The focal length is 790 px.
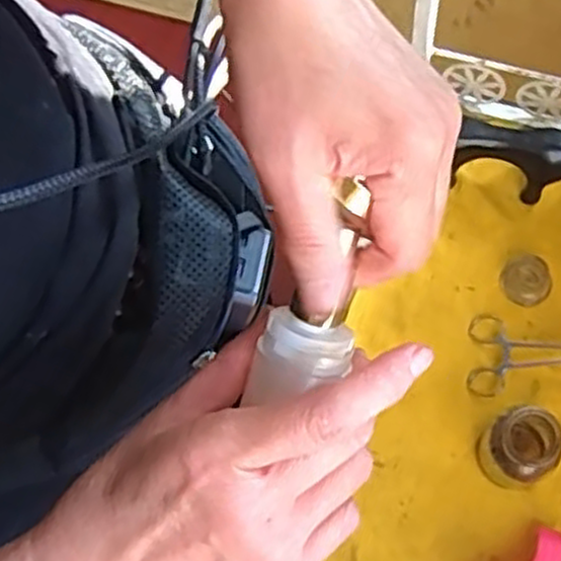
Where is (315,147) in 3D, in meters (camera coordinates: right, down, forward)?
(0.012, -0.044, 0.264)

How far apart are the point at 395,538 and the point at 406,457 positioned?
64mm

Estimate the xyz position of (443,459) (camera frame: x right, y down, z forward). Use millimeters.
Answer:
(133, 146, 640)

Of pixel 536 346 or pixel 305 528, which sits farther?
pixel 536 346

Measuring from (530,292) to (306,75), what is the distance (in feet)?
1.517

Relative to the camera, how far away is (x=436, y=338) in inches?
26.50

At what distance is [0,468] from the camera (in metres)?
0.413

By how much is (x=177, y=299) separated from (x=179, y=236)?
0.105ft

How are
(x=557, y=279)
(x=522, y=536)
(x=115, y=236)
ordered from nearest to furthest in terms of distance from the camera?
(x=115, y=236), (x=522, y=536), (x=557, y=279)

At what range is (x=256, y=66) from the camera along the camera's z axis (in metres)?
0.262

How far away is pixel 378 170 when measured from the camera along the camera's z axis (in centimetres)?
26.6

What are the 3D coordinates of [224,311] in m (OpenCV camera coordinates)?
(-0.029, 0.016, 0.424)

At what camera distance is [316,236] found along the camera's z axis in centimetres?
27.2

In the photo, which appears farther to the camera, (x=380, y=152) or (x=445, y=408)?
(x=445, y=408)

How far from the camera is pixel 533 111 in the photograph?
713 mm

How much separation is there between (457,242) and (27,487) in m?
0.420

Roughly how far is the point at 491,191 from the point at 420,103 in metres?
0.467

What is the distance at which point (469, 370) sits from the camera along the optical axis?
0.656m

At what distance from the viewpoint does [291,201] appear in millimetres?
268

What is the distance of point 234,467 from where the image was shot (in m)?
0.269

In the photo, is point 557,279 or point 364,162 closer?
point 364,162

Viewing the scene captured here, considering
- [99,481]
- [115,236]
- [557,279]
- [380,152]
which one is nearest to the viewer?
[380,152]

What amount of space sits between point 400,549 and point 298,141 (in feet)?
1.471
